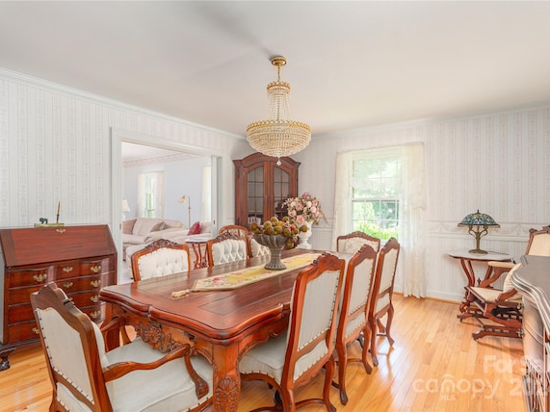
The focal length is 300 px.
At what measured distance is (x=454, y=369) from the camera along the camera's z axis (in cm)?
232

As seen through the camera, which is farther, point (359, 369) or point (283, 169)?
point (283, 169)

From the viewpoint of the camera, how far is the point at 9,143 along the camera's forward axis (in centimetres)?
268

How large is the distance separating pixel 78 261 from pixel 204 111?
7.23 feet

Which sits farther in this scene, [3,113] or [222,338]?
[3,113]

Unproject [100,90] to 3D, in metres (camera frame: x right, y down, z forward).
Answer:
(-1.81, -1.20, 3.10)

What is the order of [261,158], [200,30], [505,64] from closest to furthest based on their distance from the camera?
[200,30], [505,64], [261,158]

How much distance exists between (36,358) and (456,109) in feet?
16.5

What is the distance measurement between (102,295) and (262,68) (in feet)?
6.91

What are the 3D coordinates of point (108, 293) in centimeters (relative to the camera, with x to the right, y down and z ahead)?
(-98, 51, 175)

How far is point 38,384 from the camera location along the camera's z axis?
2.12 m

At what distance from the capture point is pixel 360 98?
3.33 metres

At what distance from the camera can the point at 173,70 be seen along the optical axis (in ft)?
8.60

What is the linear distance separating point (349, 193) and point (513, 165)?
2110 mm

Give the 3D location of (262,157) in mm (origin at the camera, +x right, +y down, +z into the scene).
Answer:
(-206, -803, 4913)

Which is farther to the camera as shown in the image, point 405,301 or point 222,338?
point 405,301

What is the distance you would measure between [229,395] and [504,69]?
3.27 metres

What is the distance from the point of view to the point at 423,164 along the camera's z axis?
4.19 meters

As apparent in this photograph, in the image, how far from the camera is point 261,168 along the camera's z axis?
16.3 ft

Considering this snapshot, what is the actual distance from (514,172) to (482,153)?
1.39ft

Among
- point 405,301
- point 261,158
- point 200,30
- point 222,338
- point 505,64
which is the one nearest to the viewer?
point 222,338

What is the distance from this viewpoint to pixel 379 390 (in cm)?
206

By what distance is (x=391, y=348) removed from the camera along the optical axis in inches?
104
